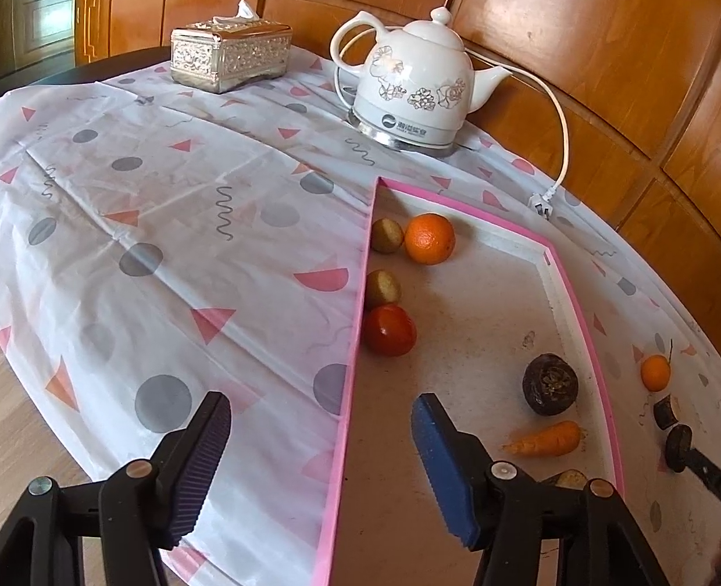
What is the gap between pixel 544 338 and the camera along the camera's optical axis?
0.856 feet

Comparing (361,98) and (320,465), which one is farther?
(361,98)

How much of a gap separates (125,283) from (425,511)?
21.0cm

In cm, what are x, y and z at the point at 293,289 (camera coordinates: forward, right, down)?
(22.0, -4.1, -0.2)

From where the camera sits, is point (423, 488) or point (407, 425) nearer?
point (423, 488)

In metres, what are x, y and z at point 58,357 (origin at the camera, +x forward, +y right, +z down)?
(0.152, -0.175, 0.037)

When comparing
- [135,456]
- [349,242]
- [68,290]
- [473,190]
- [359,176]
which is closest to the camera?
[135,456]

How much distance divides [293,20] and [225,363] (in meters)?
0.67

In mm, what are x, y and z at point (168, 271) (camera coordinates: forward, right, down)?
(198, -118, -14)

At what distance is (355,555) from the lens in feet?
0.42

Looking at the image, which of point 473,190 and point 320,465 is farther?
point 473,190

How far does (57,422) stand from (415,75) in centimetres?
45.8

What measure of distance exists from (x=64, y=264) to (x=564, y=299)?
385 mm

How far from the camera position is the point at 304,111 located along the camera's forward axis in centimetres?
42.0

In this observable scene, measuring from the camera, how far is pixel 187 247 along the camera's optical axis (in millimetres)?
216

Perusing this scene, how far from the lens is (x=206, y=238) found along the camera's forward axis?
0.748 ft

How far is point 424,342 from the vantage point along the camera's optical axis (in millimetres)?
220

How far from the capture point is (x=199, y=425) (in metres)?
0.09

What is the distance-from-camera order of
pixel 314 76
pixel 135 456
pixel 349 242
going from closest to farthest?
pixel 135 456 < pixel 349 242 < pixel 314 76

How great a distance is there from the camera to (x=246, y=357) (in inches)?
7.02

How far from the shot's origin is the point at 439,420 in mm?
99

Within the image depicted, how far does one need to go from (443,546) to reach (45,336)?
255 millimetres

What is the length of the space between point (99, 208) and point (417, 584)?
0.32m
